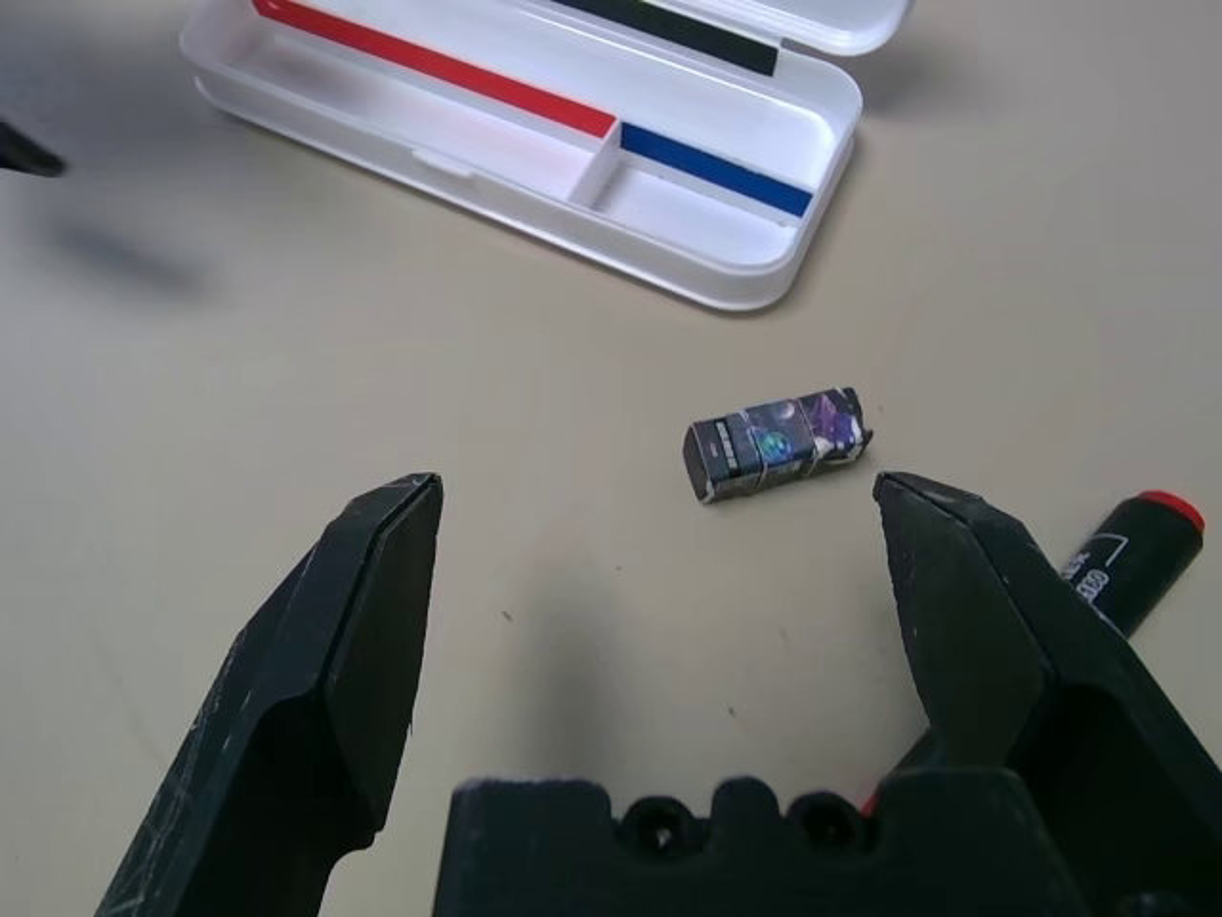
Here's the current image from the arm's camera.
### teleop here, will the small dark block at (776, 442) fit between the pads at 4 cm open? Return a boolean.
True

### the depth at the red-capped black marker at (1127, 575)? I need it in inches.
Approx. 6.5 in.

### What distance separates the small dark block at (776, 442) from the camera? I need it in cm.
Approx. 17.5 cm.

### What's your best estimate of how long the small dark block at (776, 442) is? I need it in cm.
Approx. 4.3 cm.

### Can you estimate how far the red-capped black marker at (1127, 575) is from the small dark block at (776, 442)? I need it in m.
Approx. 0.083 m.

